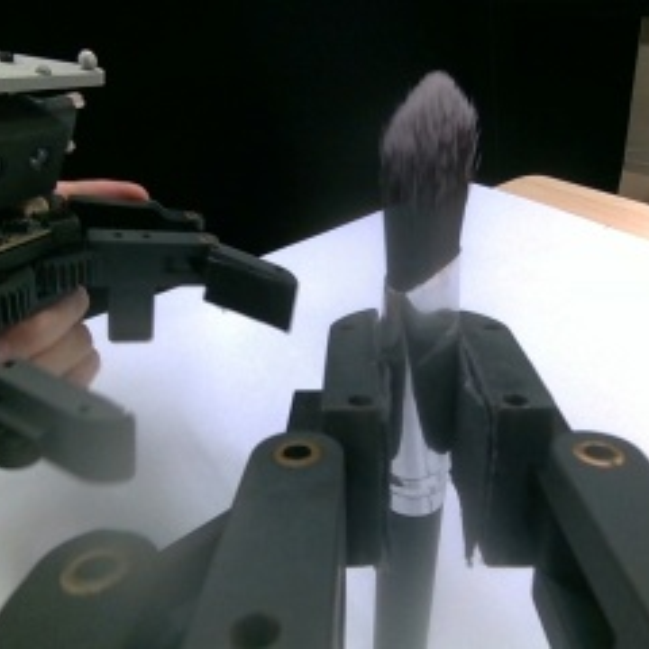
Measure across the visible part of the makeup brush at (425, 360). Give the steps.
Actual size ≈ 1.1 cm
Opposite edges: (384, 357), (457, 363)
Apparent size = √((457 − 384)² + (363 − 357)²) = 73 px
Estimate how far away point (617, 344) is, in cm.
34.8
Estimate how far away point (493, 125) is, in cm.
107.9
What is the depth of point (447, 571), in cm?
24.2
